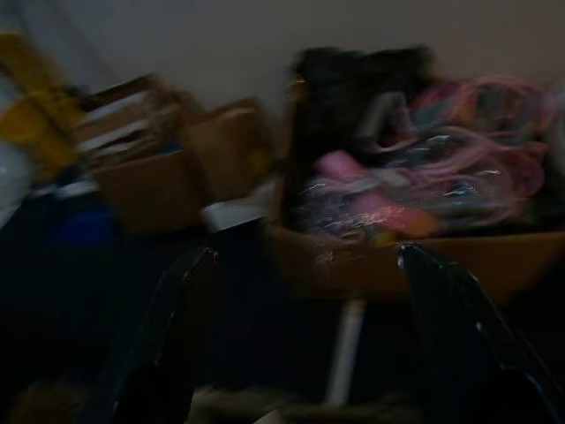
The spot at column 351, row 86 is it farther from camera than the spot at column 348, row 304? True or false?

false

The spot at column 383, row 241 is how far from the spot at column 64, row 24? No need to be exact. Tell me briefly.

Around 98 centimetres, point to point.

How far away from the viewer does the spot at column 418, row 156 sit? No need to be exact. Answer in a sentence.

The spot at column 418, row 156 sits about 65 centimetres away.

